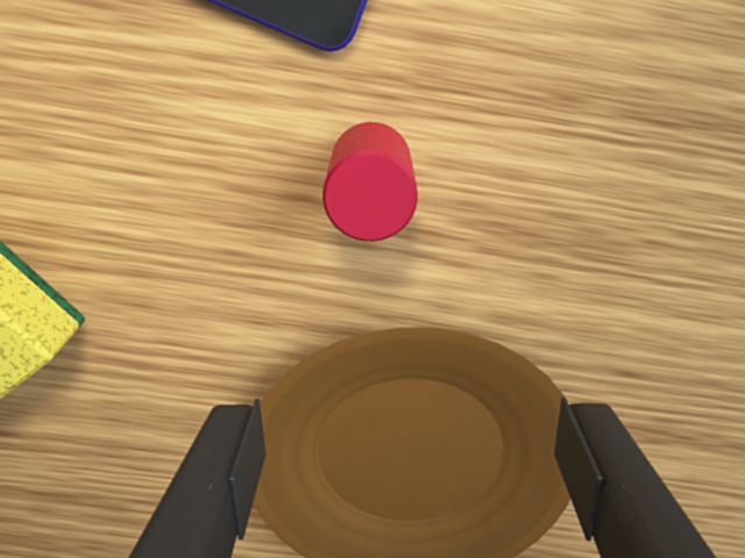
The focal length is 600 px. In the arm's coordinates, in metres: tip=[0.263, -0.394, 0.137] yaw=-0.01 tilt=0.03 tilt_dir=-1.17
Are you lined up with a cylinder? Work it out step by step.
Cylinder: pixel (370, 183)
Where the gripper would land: (391, 176)
Gap right in the picture ≈ -0.007 m
Gap up in the picture ≈ -0.002 m
Picture right, in the arm's axes = (cos(yaw), sin(yaw)) = (cos(-0.01), sin(-0.01)) = (1.000, -0.010)
Picture up, in the arm's axes = (-sin(yaw), cos(yaw)) = (0.010, 1.000)
Move = gap right · picture right + gap up · picture up = -0.007 · (1.000, -0.010) + (-0.002) · (0.010, 1.000) = (-0.007, -0.002) m
Goal = tip + move = (0.263, -0.394) + (-0.007, -0.002) = (0.256, -0.396) m
Distance to move = √((-0.007)² + (-0.002)²) = 0.007 m
Lined up (within 0.02 m)? 0.007 < 0.02, so yes
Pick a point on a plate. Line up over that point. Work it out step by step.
Plate: pixel (411, 449)
Where the gripper would land: (391, 176)
Gap right in the picture ≈ 0.012 m
Gap up in the picture ≈ -0.170 m
Picture right, in the arm's axes = (cos(yaw), sin(yaw)) = (cos(-0.01), sin(-0.01)) = (1.000, -0.010)
Picture up, in the arm's axes = (-sin(yaw), cos(yaw)) = (0.010, 1.000)
Move = gap right · picture right + gap up · picture up = 0.012 · (1.000, -0.010) + (-0.170) · (0.010, 1.000) = (0.010, -0.170) m
Goal = tip + move = (0.263, -0.394) + (0.010, -0.170) = (0.273, -0.564) m
Distance to move = √(0.010² + (-0.170)²) = 0.170 m
Lined up already (within 0.02 m)? 0.170 ≥ 0.02, so no
